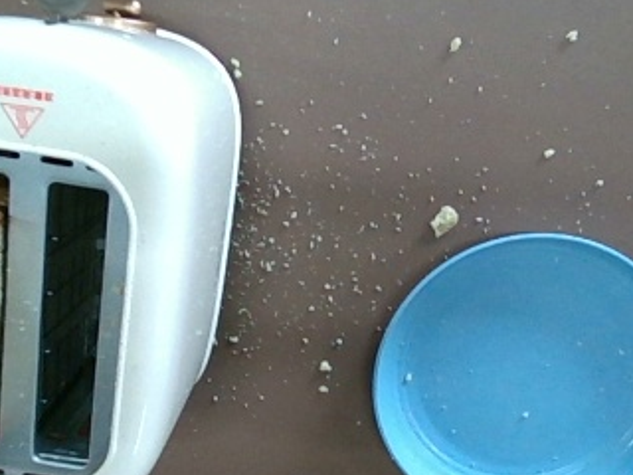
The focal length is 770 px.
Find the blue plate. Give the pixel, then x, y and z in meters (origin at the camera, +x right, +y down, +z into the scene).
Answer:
(535, 375), at (0.142, 0.089, 0.492)

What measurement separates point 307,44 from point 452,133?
3.95 inches

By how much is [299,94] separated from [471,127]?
0.10 metres

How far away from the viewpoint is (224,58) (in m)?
0.45

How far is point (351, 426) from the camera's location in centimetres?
50.8

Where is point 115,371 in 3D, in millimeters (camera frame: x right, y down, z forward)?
(-86, 57, 326)

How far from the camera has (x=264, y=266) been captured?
0.48 m

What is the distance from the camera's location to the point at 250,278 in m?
0.48

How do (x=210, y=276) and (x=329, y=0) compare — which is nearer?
(x=210, y=276)

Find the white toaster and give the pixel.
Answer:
[175,183]

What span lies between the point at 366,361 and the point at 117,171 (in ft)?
0.80

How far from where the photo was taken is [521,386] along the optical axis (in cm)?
49.4

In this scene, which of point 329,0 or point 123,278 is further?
point 329,0

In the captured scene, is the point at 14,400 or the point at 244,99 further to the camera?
the point at 244,99

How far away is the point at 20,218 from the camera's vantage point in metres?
0.32

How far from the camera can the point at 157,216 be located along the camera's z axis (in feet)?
1.03

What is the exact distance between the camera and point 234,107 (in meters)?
0.43

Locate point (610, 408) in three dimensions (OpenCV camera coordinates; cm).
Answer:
(19.2, 11.2, 49.3)

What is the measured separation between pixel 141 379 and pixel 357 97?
0.22m
